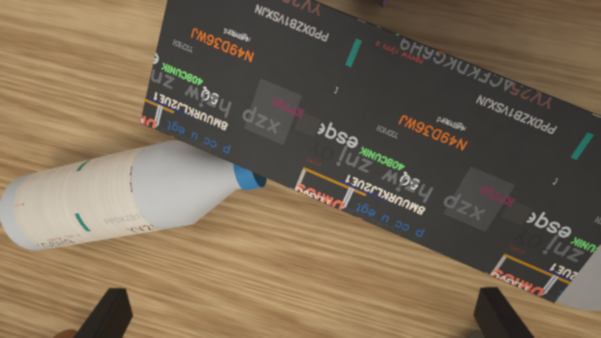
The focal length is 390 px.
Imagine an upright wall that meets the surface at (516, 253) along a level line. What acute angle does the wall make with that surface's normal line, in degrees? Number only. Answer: 0
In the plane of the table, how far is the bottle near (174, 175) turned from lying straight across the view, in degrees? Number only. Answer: 15
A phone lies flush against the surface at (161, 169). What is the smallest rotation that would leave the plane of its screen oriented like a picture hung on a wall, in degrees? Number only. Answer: 47
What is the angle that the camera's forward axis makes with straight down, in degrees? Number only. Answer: 21
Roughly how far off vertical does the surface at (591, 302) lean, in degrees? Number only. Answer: 90
